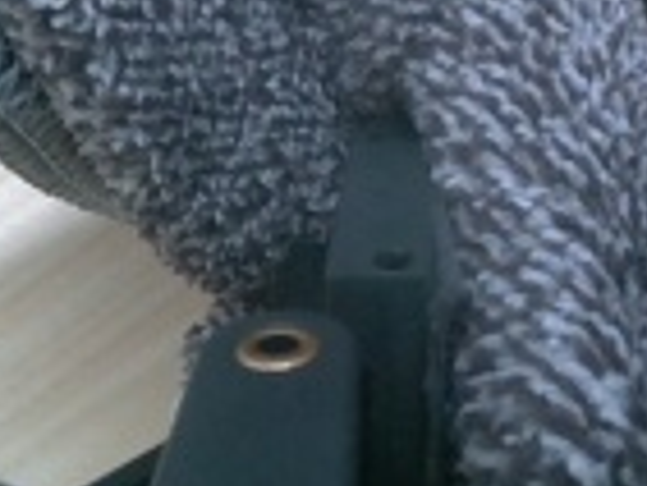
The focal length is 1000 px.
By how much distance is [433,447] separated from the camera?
0.257 ft

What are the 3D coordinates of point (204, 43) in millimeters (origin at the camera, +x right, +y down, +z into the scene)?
(-11, -20, 97)

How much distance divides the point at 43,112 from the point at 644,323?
7.4 centimetres

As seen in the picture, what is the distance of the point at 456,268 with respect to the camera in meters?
0.080

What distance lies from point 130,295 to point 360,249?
114mm

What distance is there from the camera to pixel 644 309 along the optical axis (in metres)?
0.077

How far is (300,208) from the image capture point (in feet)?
0.337

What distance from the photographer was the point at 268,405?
6.6 cm

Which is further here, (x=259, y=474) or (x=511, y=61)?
(x=511, y=61)

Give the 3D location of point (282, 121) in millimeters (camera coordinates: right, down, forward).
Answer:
(-4, -12, 100)

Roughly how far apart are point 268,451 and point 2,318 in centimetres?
12.7

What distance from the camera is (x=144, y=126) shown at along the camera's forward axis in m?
0.098

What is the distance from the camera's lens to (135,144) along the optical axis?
99mm

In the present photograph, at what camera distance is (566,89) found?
0.278 feet

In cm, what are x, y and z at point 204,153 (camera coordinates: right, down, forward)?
(-1.2, -0.9, 10.0)

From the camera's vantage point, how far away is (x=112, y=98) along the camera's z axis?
96 millimetres

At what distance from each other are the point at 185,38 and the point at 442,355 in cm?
4.1
